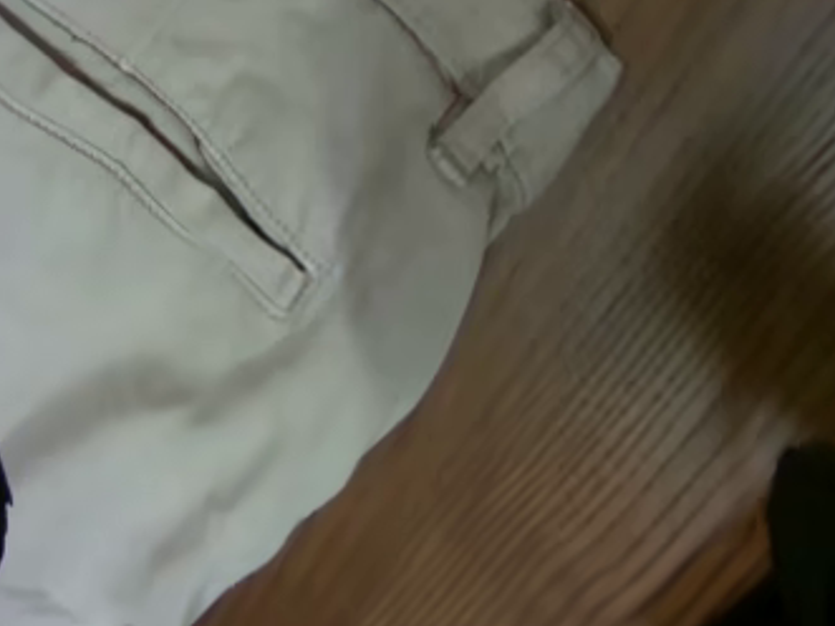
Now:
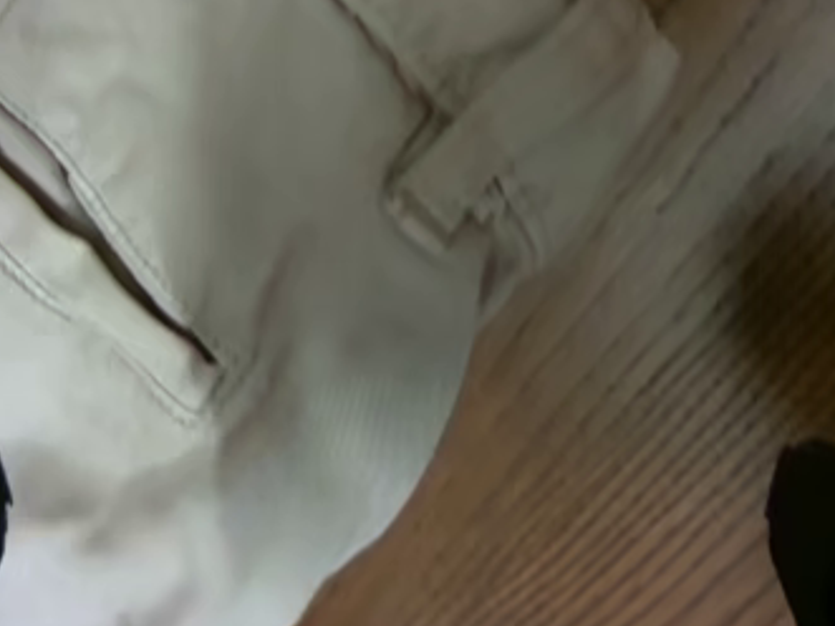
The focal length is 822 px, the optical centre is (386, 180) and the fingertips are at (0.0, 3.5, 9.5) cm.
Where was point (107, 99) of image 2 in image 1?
[231, 89]
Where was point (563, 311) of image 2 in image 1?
[544, 255]
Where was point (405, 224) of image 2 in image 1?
[441, 165]
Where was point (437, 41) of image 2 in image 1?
[464, 49]
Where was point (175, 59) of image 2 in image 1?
[283, 61]
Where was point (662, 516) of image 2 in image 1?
[618, 419]
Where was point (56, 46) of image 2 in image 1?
[197, 52]
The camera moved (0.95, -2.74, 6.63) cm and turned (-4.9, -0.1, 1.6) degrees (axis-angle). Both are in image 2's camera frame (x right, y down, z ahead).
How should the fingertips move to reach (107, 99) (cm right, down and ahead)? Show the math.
In image 1: (231, 89)
Lens distortion: small
With the camera's turn undone = (231, 89) rotated by (4.9, 0.1, -1.6) degrees = (227, 21)
Parallax in x = 227 - 107 = 120 px
Pixels from centre = 227 - 386 = -159 px
Depth = (focal length * move right - pixels from centre * move ahead) / parallax = (822 * 0.95 - (-159) * 6.63) / 120 = (780.9 - (-1054.17)) / 120 = 1835.07 / 120 = 15.3 cm
Right of the camera = (x - centre x) * depth / focal length = (107 - 386) * 15.3 / 822 = -5.2 cm
Down from the camera = (y - centre y) * depth / focal length = (99 - 180) * 15.3 / 822 = -1.5 cm
From the fingertips = (right, down, depth) - fingertips = (-5.2, -1.5, 15.3) - (0.0, 3.5, 9.5) = (-5.2, -5.0, 5.8) cm
Between the fingers? no
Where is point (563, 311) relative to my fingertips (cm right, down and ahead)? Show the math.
In image 1: (544, 255)
Lens distortion: small
With the camera's turn undone = (544, 255) rotated by (4.9, 0.1, -1.6) degrees = (546, 180)
Parallax in y = 180 - 311 = -131 px
Pixels from centre = 180 - 180 = 0 px
Depth = (focal length * move down - pixels from centre * move ahead) / parallax = (822 * (-2.74) - 0 * 6.63) / (-131) = (-2252.28 - 0) / (-131) = -2252.28 / (-131) = 17.2 cm
Right of the camera = (x - centre x) * depth / focal length = (563 - 386) * 17.2 / 822 = 3.7 cm
Down from the camera = (y - centre y) * depth / focal length = (311 - 180) * 17.2 / 822 = 2.7 cm
From the fingertips = (right, down, depth) - fingertips = (3.7, 2.7, 17.2) - (0.0, 3.5, 9.5) = (3.7, -0.8, 7.7) cm
Between the fingers? no
